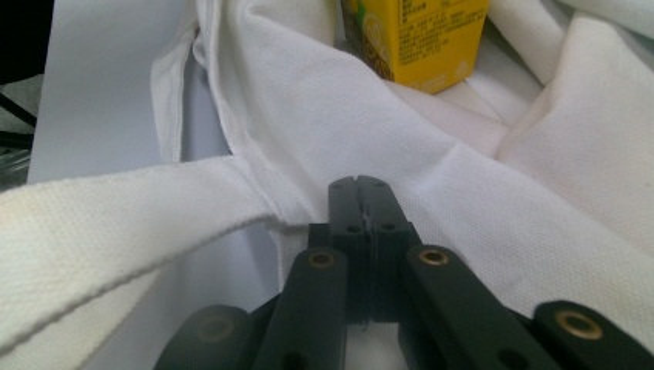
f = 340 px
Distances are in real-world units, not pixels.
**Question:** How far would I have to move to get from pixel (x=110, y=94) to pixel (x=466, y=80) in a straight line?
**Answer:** Around 199 millimeters, point to point.

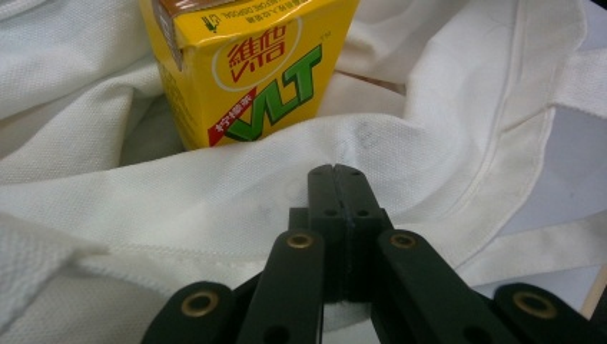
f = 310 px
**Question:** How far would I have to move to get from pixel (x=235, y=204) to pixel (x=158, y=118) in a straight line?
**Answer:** Around 98 millimeters, point to point.

